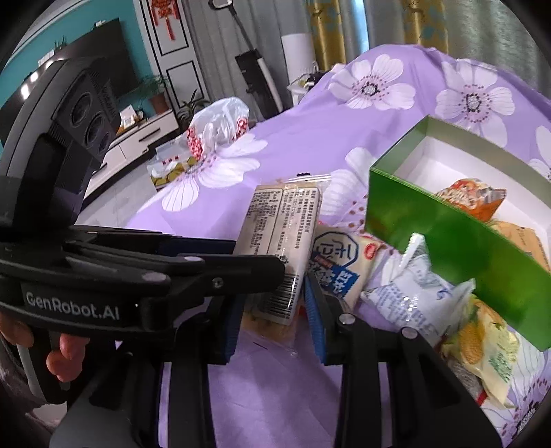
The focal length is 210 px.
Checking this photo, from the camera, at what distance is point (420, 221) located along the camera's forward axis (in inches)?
5.11

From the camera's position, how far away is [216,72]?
158.2 cm

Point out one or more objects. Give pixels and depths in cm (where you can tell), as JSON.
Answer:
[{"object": "open green box", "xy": [447, 234], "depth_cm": 11.4}, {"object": "white-and-blue pack", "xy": [340, 262], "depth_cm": 15.5}, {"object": "yellow corn pack", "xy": [481, 341]}, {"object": "silvery packet", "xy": [413, 293], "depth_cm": 10.0}, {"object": "orange snack bag", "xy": [471, 196]}, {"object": "TV cabinet", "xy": [137, 138], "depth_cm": 147.9}]

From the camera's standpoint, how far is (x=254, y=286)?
89 mm

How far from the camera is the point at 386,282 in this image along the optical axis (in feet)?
0.490

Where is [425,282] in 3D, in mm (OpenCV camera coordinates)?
(87, 34, 99)

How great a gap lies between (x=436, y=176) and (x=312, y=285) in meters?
0.250

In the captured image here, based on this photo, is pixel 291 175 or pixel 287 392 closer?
pixel 287 392

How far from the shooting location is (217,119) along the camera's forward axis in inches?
25.51

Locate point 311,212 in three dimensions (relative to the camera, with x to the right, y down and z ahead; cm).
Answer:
(2.2, -0.8, 13.1)

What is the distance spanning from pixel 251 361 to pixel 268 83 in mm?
1351

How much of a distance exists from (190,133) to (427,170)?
70.9 cm

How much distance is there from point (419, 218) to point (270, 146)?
0.865ft

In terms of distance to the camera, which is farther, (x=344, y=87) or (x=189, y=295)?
(x=344, y=87)

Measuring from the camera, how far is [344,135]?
1.039ft

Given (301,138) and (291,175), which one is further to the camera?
(301,138)

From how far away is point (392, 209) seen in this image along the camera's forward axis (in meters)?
0.148

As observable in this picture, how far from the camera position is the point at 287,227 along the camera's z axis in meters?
0.131
